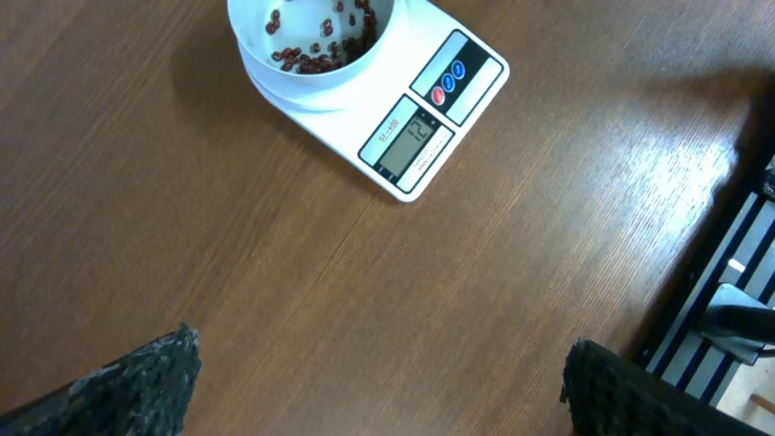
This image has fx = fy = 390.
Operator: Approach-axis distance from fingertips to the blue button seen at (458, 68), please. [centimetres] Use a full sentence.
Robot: Along the gripper's pointing direction, the blue button seen at (458, 68) lies ahead of the fingertips by 28.8cm.
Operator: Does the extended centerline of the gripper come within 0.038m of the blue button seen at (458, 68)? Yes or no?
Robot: no
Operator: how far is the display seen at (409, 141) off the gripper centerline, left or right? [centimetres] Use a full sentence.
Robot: Relative to the jaws, the side-to-side position of the display seen at (409, 141) is 1.8cm right.
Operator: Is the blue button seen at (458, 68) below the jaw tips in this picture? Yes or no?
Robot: No.
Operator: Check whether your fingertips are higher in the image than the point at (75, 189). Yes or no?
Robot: No.
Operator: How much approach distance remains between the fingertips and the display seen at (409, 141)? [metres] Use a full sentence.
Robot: The along-axis distance from the fingertips to the display seen at (409, 141) works out to 0.256m.
